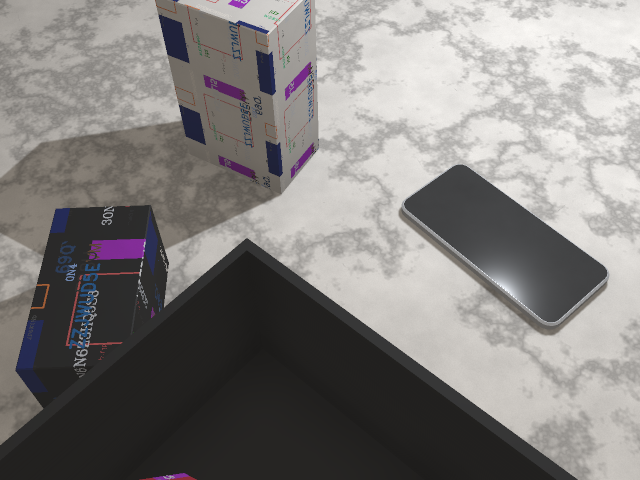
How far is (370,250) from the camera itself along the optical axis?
57.5cm

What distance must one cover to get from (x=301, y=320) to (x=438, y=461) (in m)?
0.12

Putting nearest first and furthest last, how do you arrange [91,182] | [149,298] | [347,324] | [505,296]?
1. [347,324]
2. [149,298]
3. [505,296]
4. [91,182]

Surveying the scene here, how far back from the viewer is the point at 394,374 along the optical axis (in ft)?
1.29

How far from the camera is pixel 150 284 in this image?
1.656 feet

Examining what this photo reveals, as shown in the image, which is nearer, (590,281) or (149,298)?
(149,298)

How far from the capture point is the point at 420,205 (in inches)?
23.32

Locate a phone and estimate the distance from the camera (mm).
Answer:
[506,245], 566 mm

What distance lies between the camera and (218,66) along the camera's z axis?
1.757 ft

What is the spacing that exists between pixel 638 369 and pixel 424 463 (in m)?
0.18

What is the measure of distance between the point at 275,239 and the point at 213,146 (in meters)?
0.10

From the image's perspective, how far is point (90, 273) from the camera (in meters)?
0.48

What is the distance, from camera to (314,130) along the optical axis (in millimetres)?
620

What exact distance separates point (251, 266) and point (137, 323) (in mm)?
88

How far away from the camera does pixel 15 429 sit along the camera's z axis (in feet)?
1.60

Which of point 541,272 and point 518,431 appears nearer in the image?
point 518,431

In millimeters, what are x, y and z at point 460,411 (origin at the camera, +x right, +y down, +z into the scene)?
(71, 86, 366)

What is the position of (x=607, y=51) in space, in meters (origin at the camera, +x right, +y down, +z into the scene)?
(0.285, -0.187, 0.721)
